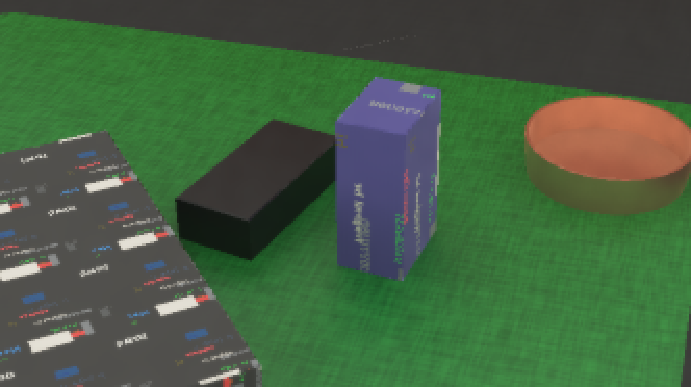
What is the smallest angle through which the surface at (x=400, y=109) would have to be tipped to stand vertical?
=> 90 degrees.
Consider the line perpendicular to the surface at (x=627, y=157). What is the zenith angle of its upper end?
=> 0 degrees.
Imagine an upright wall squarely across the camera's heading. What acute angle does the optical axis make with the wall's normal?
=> 32 degrees.
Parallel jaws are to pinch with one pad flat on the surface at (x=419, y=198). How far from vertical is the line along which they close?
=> 90 degrees.
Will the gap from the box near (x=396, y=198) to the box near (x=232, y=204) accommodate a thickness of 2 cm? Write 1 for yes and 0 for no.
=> 1
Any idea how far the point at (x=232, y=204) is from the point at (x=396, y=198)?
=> 9 cm.
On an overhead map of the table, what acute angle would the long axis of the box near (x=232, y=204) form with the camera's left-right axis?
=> 61 degrees.
